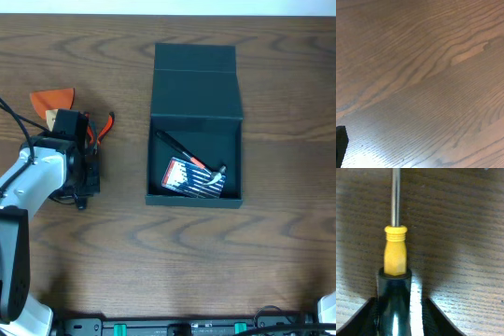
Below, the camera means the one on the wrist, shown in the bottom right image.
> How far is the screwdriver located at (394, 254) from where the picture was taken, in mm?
75 millimeters
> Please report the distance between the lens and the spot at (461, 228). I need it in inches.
3.4 inches
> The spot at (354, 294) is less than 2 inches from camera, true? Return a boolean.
False
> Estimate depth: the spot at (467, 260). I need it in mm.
94 millimeters
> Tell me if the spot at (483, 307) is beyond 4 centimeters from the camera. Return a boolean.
True
